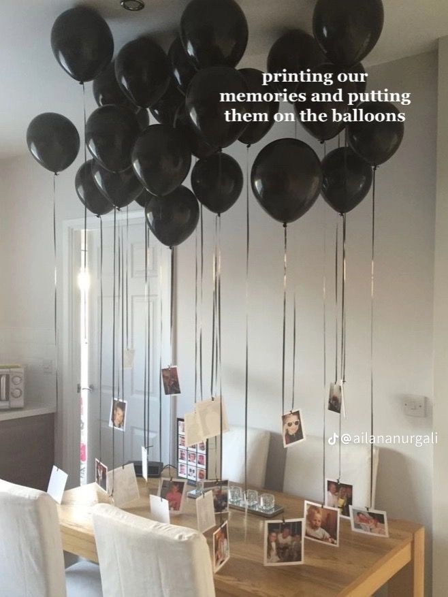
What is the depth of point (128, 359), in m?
2.555
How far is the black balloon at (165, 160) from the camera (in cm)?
189.2
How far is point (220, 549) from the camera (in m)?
1.770
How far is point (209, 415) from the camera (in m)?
1.995
